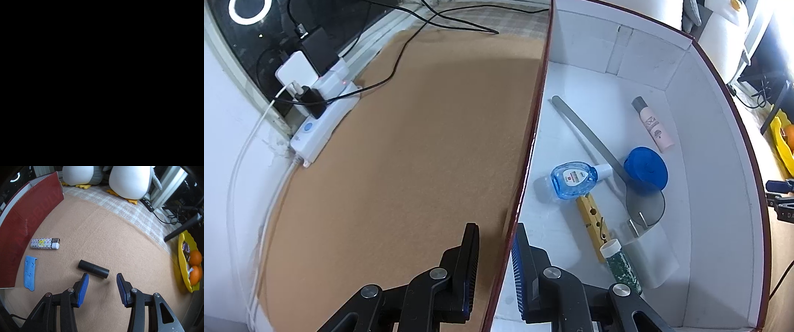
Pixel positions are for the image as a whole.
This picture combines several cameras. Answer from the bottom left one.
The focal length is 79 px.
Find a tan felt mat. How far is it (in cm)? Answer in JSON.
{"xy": [102, 229], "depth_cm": 16.0}
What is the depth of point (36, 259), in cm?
12.9
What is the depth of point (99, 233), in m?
0.16
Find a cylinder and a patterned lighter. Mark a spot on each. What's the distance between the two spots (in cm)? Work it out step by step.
Cylinder: pixel (93, 269), depth ≈ 12.8 cm
Patterned lighter: pixel (45, 243), depth ≈ 13.0 cm
Difference across the image ≈ 11.2 cm
Depth difference = 13.0 - 12.8 = 0.2 cm
Straight-line distance = sqrt(difference across the image^2 + depth difference^2) = sqrt(11.2^2 + 0.2^2) = 11.2 cm
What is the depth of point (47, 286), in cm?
12.1
